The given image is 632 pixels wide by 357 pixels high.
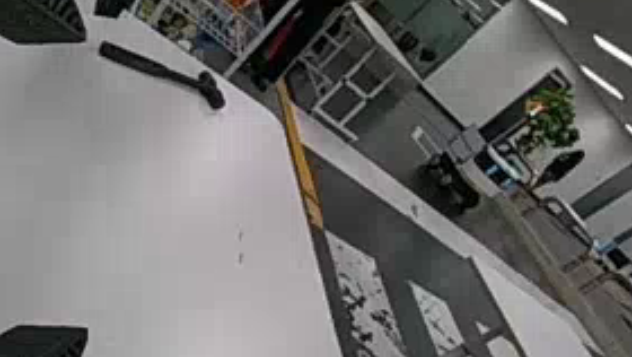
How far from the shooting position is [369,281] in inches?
101.74

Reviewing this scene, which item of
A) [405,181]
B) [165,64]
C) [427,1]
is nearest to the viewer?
[165,64]

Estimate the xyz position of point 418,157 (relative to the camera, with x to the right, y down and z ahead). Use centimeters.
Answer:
(116.3, -24.5, 578.7)

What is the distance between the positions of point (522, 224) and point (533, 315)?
6110 mm

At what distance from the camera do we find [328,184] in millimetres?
3095

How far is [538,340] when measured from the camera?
123.7cm

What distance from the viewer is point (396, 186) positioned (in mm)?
4203

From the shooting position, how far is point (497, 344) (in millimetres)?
3404

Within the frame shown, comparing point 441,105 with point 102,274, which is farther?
point 441,105

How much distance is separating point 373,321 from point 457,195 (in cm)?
346.1

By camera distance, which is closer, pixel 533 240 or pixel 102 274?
pixel 102 274

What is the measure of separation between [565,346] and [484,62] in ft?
28.870

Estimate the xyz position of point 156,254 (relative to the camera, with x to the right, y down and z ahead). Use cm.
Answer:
(-15.0, 7.1, 44.9)

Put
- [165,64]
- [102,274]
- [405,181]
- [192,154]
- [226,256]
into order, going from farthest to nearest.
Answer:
[405,181] → [165,64] → [192,154] → [226,256] → [102,274]

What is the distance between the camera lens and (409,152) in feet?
18.461

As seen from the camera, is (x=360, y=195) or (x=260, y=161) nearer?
(x=260, y=161)

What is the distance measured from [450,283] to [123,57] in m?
3.268

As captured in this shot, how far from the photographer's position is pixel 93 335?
0.343m

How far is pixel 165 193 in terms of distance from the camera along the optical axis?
52.2 centimetres

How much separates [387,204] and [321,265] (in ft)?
4.863

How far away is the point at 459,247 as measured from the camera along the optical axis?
4382 mm

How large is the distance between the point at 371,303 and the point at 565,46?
27.166 ft

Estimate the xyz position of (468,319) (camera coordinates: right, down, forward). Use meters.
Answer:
(0.983, 0.922, 3.297)
